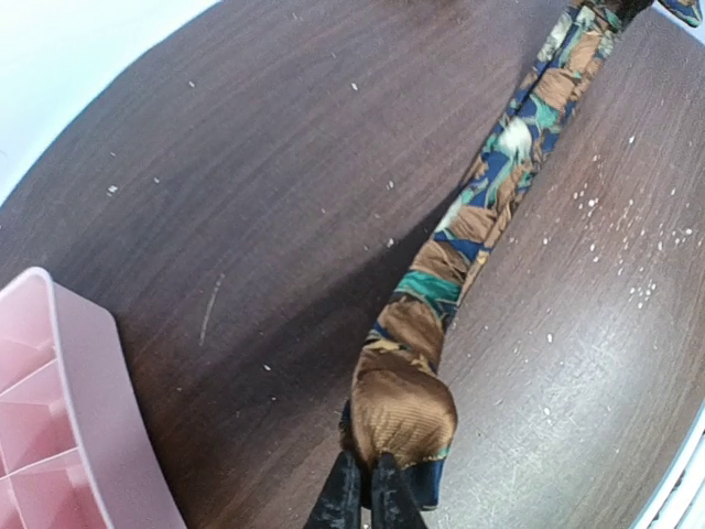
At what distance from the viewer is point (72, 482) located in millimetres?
217

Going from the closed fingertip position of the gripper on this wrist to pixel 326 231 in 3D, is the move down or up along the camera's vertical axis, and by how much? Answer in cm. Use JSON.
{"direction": "up", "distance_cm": 8.5}

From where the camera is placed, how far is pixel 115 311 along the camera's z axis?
0.263 metres

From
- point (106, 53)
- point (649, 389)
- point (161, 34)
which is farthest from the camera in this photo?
point (161, 34)

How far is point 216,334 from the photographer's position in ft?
0.825

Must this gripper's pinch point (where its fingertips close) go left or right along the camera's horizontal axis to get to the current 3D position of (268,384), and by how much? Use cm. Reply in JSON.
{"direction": "left", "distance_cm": 6.4}

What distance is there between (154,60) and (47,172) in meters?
0.191

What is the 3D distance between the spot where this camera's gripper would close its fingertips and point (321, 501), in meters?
0.028

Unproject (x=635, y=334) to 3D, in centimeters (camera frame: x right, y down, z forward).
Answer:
(20.8, 4.5, 22.8)

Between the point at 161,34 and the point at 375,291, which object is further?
the point at 161,34

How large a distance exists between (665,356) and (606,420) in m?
0.076

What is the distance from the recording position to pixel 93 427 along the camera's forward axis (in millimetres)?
168

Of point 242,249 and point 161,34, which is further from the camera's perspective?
point 161,34

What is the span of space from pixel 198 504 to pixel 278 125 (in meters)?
0.313

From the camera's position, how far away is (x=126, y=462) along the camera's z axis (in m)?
0.183

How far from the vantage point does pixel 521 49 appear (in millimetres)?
319

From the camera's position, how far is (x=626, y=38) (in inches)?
12.91

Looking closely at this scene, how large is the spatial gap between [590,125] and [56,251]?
53.7 cm

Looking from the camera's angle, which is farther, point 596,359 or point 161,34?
point 161,34

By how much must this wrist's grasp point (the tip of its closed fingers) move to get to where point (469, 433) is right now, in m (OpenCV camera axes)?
(0.069, 0.050, 0.127)

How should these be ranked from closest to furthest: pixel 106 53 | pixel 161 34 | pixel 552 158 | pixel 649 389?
pixel 649 389 → pixel 552 158 → pixel 106 53 → pixel 161 34

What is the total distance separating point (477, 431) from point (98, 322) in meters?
0.281

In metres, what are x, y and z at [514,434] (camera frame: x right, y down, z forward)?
(0.102, 0.106, 0.217)

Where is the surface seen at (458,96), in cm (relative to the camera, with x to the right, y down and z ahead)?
(8.8, -16.1, 30.1)

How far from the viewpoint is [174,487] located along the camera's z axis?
21.8cm

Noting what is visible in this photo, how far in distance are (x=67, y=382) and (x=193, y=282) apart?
0.124m

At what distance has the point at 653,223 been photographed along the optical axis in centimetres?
25.2
